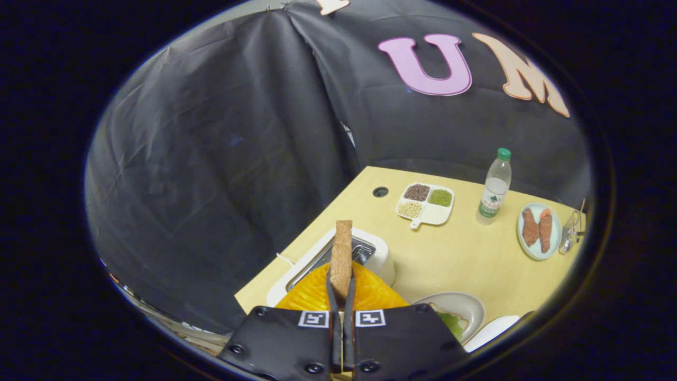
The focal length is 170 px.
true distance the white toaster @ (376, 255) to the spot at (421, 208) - 11 inches.
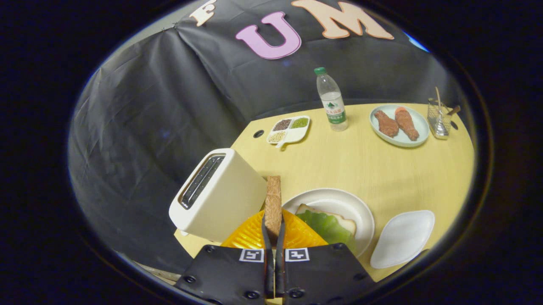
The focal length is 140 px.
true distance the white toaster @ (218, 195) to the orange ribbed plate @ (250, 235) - 6 inches.
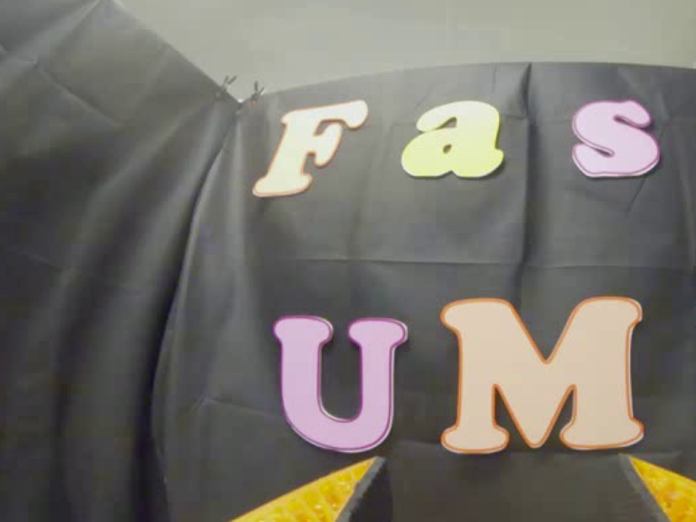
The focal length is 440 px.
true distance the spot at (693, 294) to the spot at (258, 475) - 35 inches.
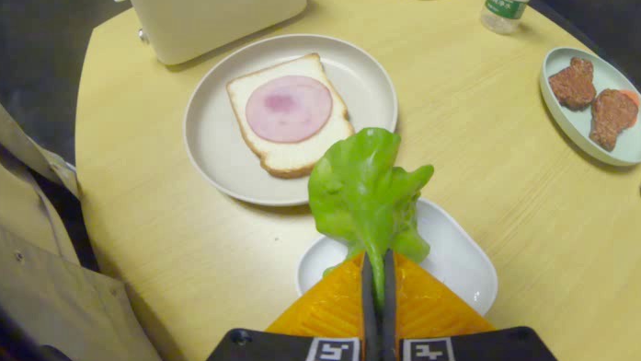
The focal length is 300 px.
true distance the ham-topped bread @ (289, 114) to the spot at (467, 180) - 7 inches.
